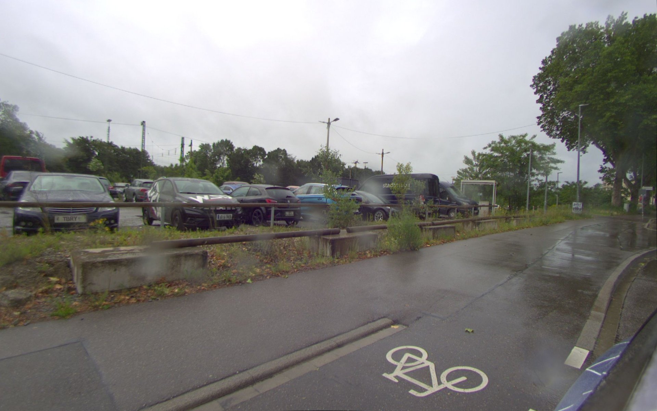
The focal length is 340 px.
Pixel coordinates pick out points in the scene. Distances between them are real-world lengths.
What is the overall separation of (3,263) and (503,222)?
638 inches

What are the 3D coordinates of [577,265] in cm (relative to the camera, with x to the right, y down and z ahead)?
(543, 131, 727)

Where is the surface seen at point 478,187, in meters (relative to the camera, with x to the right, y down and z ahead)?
(12.09, -1.08, 26.54)

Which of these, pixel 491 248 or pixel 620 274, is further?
pixel 491 248

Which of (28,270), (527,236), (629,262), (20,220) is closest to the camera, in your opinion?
(28,270)

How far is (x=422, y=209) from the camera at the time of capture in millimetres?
14196

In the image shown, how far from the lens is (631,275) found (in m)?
6.93

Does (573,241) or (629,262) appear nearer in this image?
(629,262)

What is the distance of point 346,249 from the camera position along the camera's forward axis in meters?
7.35

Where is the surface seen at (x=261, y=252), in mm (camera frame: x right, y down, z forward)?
(-1175, 918, 6383)

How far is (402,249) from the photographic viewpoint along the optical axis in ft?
26.4

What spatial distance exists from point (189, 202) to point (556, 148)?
87.2 ft

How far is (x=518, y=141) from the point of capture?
87.7 feet

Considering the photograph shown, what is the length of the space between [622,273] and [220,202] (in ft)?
28.5

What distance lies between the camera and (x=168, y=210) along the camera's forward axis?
30.1 ft

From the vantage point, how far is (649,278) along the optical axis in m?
6.51

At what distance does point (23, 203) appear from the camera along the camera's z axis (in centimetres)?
585

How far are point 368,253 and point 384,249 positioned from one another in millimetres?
565

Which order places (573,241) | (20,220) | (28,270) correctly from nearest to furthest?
(28,270), (20,220), (573,241)

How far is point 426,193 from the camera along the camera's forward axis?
16511 mm

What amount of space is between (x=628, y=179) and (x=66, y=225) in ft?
224

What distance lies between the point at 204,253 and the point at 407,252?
476 cm

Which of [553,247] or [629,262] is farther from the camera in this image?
[553,247]
